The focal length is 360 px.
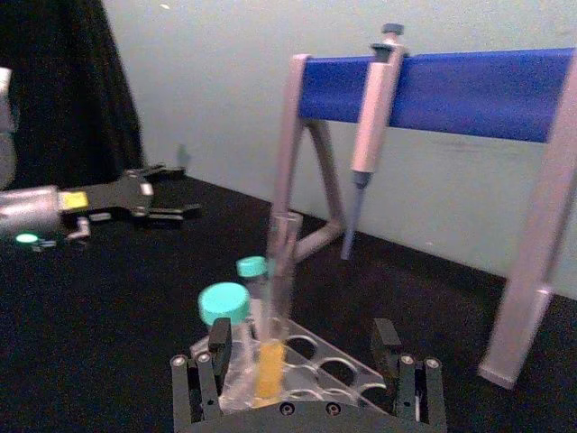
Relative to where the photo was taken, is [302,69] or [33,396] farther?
[302,69]

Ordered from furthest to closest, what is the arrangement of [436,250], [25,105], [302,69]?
1. [25,105]
2. [436,250]
3. [302,69]

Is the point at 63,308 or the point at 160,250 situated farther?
the point at 160,250

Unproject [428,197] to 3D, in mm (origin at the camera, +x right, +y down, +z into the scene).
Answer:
(197, -27, 491)

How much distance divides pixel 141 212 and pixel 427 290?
0.355m

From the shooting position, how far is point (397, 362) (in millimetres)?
140

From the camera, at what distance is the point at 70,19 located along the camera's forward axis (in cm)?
87.6

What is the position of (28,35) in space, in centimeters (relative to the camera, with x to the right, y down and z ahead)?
(-61.0, -42.8, 83.2)

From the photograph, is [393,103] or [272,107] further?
[272,107]

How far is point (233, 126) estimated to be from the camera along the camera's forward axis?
73.2 cm

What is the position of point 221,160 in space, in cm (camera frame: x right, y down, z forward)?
(-14.7, -12.8, 80.3)

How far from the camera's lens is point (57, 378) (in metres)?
0.344

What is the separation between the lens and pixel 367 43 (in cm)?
47.2

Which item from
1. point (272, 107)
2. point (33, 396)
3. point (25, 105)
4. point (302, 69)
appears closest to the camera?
point (33, 396)

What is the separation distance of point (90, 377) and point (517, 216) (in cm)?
50.1

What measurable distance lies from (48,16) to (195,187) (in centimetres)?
55.0

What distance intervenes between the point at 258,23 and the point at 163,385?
0.546 metres

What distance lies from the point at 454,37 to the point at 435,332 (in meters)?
0.329

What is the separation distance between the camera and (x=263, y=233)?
0.608 meters

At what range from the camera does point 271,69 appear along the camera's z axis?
0.603m

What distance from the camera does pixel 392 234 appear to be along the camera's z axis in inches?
21.77

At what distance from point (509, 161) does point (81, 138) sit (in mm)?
1006

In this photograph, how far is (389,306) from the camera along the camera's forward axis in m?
0.417
